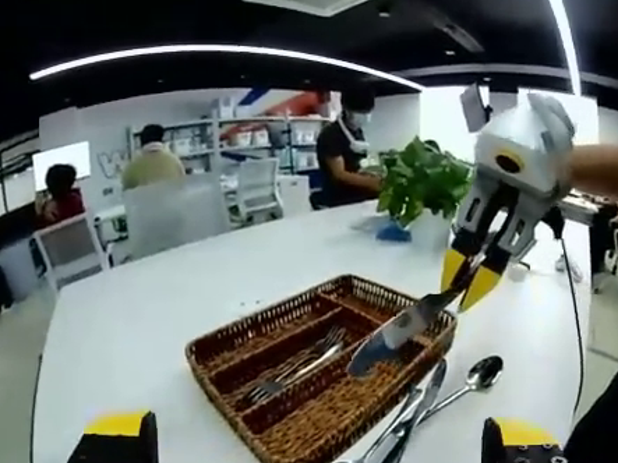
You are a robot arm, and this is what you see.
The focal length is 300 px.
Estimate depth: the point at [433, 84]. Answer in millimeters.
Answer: 4771 mm
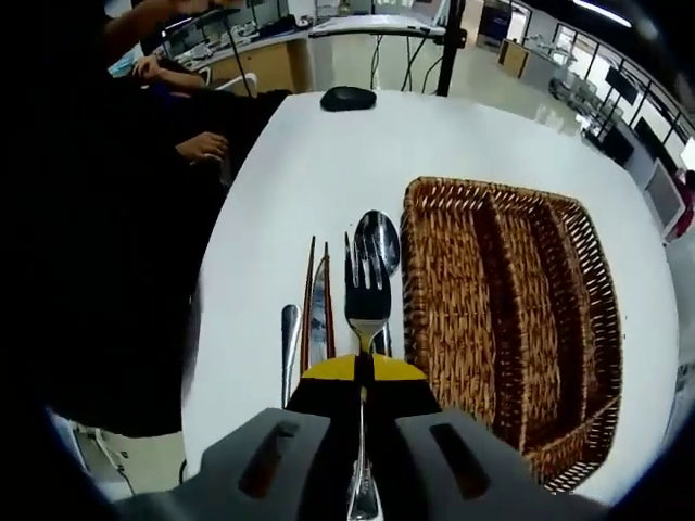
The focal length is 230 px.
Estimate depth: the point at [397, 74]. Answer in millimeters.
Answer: 2192 mm
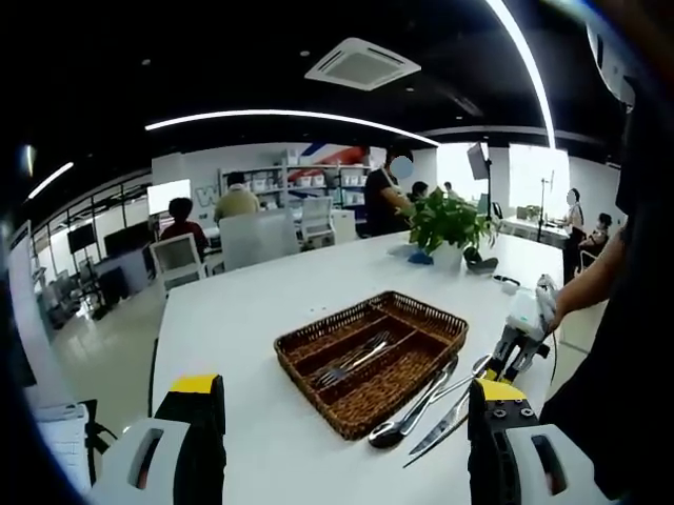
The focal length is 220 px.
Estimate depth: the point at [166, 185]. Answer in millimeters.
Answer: 2399 mm
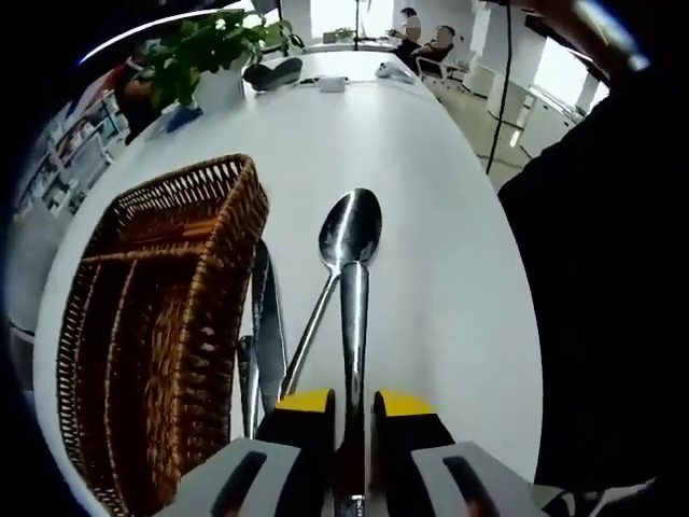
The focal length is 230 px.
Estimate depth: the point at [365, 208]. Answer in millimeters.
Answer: 159 mm
